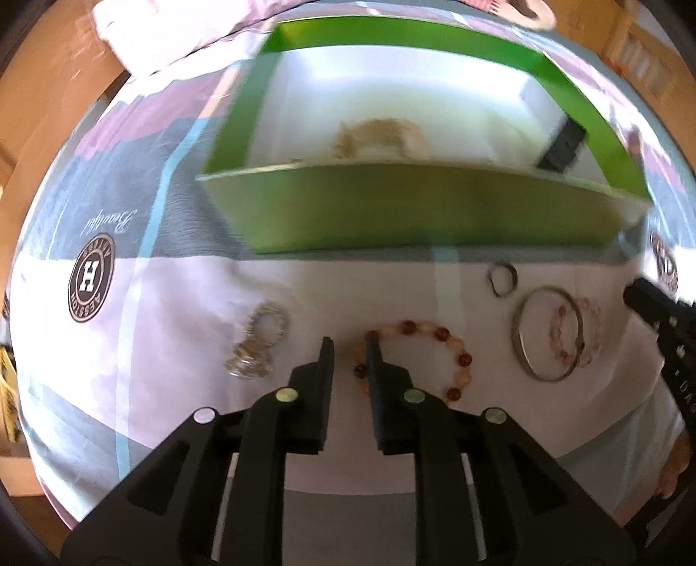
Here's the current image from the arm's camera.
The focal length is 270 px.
**Estimate how far pixel (192, 227) lies from pixel (518, 293) in the physical scene. Give it in millimetres. Reply in plain English.**
roughly 218 mm

**How far off is pixel (548, 298) from whoever took this picture (millimetres)? Reply in plain English.**
Its depth is about 139 mm.

**Checking: how far is pixel (140, 230) from pixel (374, 379) (millimetres)? Reply in plain English.**
approx 201 mm

